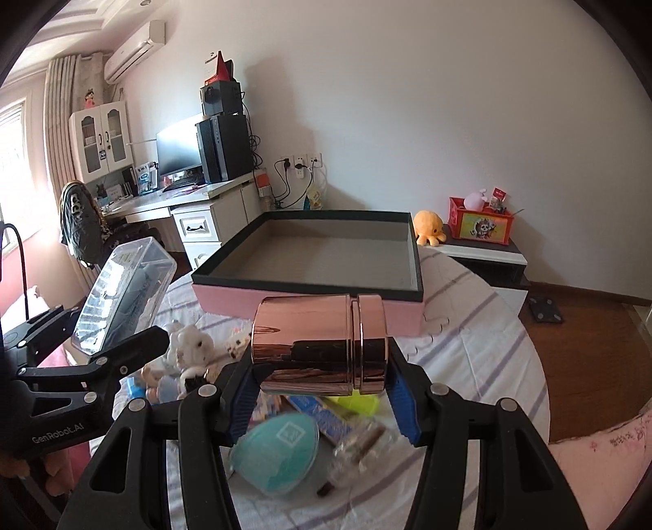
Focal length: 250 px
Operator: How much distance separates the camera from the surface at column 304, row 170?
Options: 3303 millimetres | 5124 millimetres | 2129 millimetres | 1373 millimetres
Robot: 1373 millimetres
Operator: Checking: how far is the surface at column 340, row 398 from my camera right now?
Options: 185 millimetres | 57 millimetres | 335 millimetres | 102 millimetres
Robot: 185 millimetres
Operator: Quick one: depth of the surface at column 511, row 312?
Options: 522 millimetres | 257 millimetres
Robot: 257 millimetres
